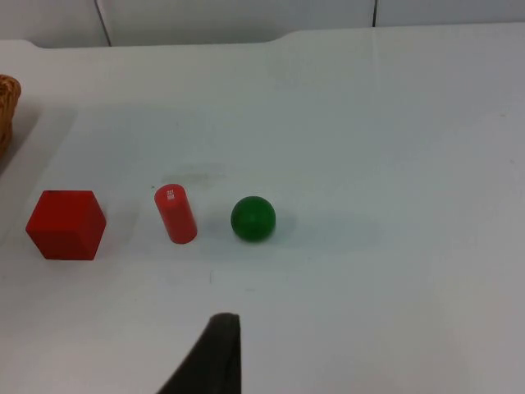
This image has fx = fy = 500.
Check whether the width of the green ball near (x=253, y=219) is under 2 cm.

no

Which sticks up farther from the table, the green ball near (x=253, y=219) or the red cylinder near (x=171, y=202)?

red cylinder

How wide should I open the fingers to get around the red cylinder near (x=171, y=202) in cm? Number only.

2.8

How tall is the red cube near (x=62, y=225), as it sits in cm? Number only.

4.8

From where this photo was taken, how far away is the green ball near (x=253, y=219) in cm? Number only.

46.2

